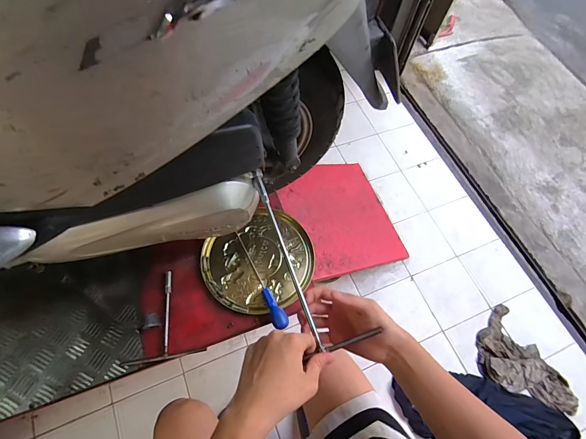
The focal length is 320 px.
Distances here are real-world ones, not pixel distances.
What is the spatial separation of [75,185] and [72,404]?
0.910 metres

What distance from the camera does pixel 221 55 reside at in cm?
24.3

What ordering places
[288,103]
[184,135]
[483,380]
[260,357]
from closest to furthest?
1. [184,135]
2. [260,357]
3. [288,103]
4. [483,380]

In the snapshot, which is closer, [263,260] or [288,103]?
[288,103]

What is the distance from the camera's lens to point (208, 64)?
0.798ft

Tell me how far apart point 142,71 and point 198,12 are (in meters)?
0.054

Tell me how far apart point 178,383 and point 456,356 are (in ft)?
2.801

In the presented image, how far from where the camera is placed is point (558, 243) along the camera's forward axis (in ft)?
4.280

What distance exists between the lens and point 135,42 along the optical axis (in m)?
0.202

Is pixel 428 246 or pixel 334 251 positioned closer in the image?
pixel 334 251

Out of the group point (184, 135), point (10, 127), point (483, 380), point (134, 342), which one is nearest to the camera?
point (10, 127)

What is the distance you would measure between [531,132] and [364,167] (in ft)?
2.959

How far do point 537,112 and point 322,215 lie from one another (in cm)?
137.2

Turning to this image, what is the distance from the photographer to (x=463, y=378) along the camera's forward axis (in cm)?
99.0

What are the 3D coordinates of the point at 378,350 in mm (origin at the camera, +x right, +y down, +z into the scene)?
(118, 181, 445)

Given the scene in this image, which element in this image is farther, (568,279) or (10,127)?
(568,279)

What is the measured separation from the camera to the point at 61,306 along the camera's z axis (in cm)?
69.3

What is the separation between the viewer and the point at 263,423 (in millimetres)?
331

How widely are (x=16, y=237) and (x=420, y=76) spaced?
1.798m

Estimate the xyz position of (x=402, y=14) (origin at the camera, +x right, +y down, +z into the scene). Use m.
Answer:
(0.453, -0.847, 1.345)

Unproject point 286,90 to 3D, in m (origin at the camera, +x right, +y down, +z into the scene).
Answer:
(-0.009, -0.173, 0.438)

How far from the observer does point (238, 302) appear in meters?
0.723

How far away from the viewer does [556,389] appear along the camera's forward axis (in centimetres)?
98.0
